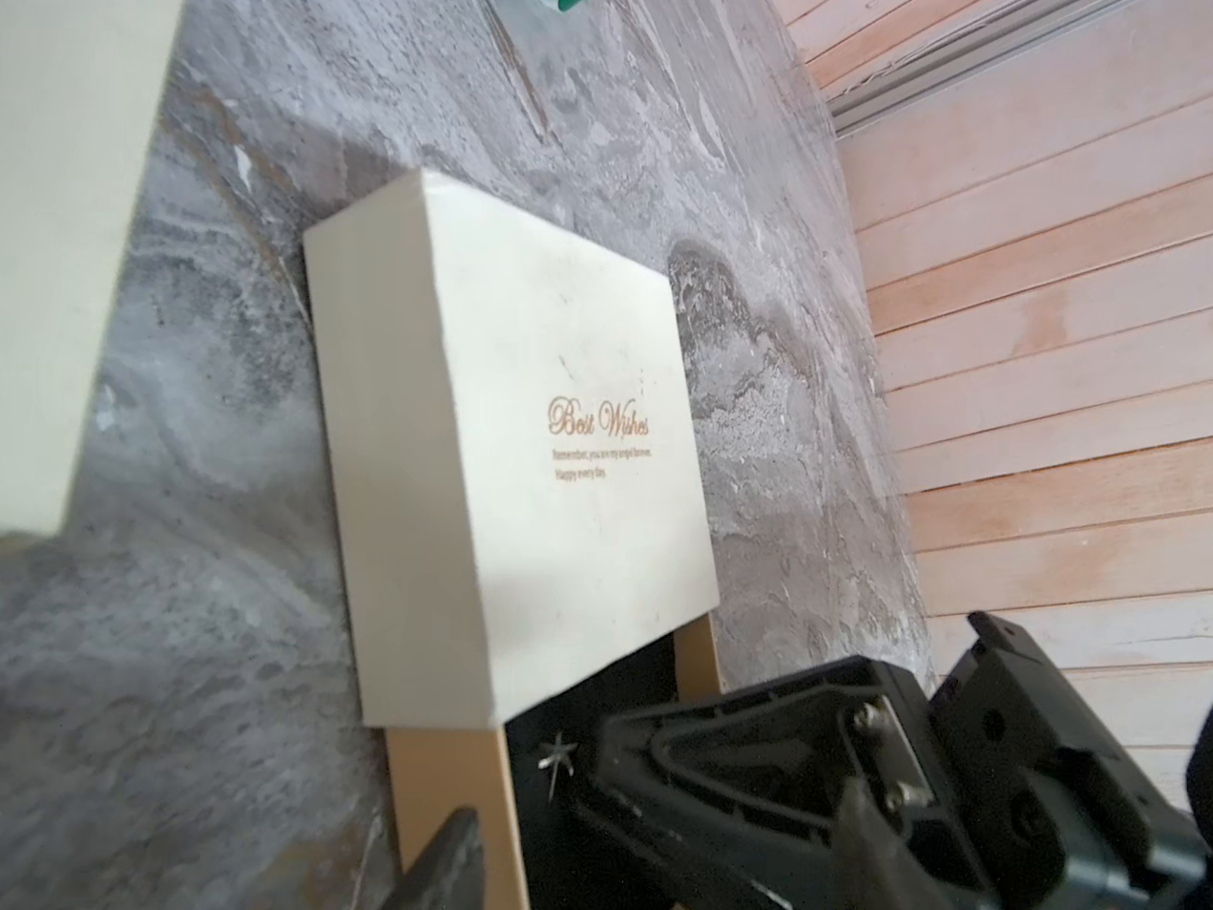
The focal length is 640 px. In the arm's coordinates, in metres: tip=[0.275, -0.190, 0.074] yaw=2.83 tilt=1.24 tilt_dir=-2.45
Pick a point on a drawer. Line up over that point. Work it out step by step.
Drawer: at (448, 766)
Going straight down, the gripper lands at: (407, 819)
Gap right in the image ≈ -0.006 m (measured in the arm's xy plane; from this camera angle, the point appears right of the landing spot)
Gap up in the image ≈ 0.008 m
Image right, in the arm's axes = (cos(yaw), sin(yaw)) = (cos(2.83), sin(2.83)) = (-0.952, 0.307)
Image up, in the arm's axes = (-sin(yaw), cos(yaw)) = (-0.307, -0.952)
Move = gap right × image right + gap up × image up = -0.006 × (-0.952, 0.307) + 0.008 × (-0.307, -0.952) = (0.003, -0.009) m
Goal = tip + move = (0.275, -0.190) + (0.003, -0.009) = (0.278, -0.199) m
Distance to move = √(0.003² + (-0.009)²) = 0.009 m
Already lined up (within 0.02 m)? 0.009 < 0.02, so yes
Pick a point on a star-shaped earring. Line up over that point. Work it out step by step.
Star-shaped earring: at (558, 755)
Going straight down, the gripper lands at: (407, 819)
Gap right in the image ≈ 0.025 m
Gap up in the image ≈ 0.010 m
Image right, in the arm's axes = (cos(yaw), sin(yaw)) = (cos(2.83), sin(2.83)) = (-0.952, 0.307)
Image up, in the arm's axes = (-sin(yaw), cos(yaw)) = (-0.307, -0.952)
Move = gap right × image right + gap up × image up = 0.025 × (-0.952, 0.307) + 0.010 × (-0.307, -0.952) = (-0.027, -0.002) m
Goal = tip + move = (0.275, -0.190) + (-0.027, -0.002) = (0.248, -0.192) m
Distance to move = √((-0.027)² + (-0.002)²) = 0.027 m
Already lined up (within 0.02 m)? 0.027 ≥ 0.02, so no
